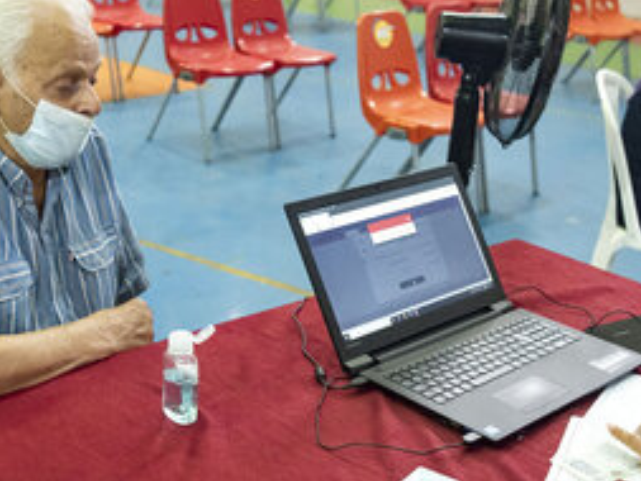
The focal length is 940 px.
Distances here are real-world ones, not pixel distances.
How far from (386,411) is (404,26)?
3.58 metres

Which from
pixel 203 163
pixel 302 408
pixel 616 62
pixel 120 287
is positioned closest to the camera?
pixel 302 408

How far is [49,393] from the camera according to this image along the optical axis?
57.8 inches

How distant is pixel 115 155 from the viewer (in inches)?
203

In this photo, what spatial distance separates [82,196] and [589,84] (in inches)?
257

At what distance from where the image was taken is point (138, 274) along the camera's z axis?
1.95m

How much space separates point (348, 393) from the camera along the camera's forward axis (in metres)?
1.52

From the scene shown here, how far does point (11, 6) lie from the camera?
1.53 meters

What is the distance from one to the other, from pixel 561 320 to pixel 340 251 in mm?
519

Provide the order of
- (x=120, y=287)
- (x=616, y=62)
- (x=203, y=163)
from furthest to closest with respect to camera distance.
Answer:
(x=616, y=62), (x=203, y=163), (x=120, y=287)

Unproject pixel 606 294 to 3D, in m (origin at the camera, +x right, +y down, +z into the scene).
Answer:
(0.59, 0.11, 1.98)

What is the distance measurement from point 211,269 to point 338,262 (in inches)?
91.2

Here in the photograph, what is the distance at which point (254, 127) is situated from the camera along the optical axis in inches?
233

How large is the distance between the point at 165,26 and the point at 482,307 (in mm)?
4033

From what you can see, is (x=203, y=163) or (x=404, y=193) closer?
(x=404, y=193)

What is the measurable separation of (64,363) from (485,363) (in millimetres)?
703

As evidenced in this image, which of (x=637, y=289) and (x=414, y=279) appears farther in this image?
(x=637, y=289)

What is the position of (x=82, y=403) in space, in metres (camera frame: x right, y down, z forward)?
(-0.37, 0.25, 1.44)

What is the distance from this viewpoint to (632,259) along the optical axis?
14.0 ft

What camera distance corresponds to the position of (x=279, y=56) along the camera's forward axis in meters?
5.47

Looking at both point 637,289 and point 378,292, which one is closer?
point 378,292

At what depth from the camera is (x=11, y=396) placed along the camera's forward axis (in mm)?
1457

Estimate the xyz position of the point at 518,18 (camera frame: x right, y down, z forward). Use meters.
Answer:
(0.42, -0.47, 2.03)
